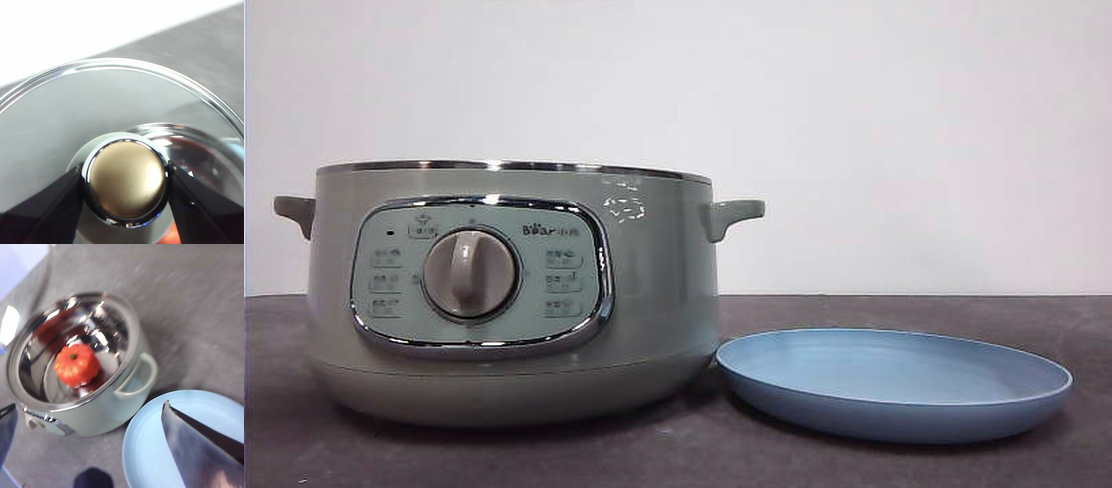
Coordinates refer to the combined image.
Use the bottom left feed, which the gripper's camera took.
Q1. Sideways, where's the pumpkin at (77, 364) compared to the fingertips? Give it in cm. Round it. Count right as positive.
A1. -2

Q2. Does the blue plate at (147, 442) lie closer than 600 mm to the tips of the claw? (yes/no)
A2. Yes

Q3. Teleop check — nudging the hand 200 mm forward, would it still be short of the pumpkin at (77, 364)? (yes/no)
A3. Yes

